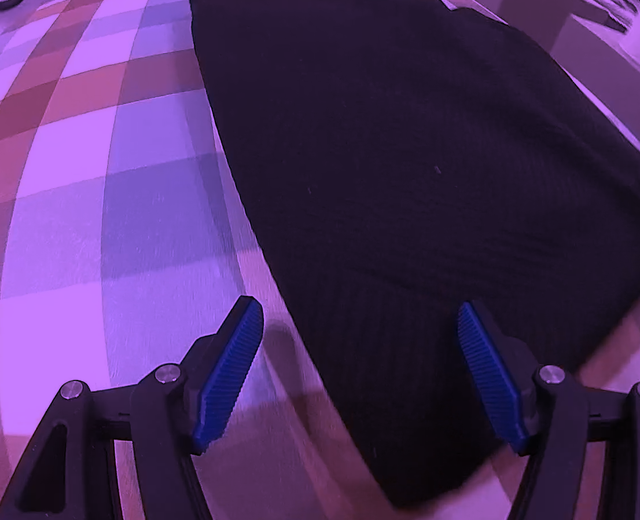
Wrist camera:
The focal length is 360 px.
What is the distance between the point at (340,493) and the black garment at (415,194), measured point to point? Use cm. 15.2
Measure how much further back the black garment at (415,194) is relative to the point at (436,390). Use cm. 4.8
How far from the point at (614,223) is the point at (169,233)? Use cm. 28.2
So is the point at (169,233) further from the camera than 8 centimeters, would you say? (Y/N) Y
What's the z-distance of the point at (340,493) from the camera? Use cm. 12.5
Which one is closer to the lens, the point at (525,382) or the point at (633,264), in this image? point at (525,382)
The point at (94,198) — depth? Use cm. 18.1
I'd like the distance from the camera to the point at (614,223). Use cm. 18.8
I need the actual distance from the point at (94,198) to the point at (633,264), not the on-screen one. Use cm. 34.3
